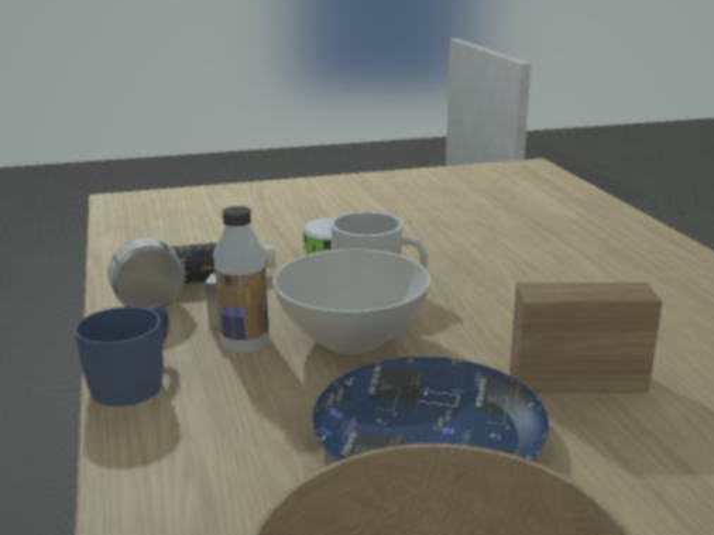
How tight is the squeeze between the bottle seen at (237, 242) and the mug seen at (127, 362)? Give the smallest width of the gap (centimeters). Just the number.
5
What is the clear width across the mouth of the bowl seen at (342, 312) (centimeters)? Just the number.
17
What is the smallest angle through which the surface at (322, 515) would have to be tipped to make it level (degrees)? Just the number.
78
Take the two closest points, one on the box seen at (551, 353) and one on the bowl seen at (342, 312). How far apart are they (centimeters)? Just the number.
10
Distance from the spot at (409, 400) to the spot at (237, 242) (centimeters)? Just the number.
24
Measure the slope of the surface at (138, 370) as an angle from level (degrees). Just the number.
86
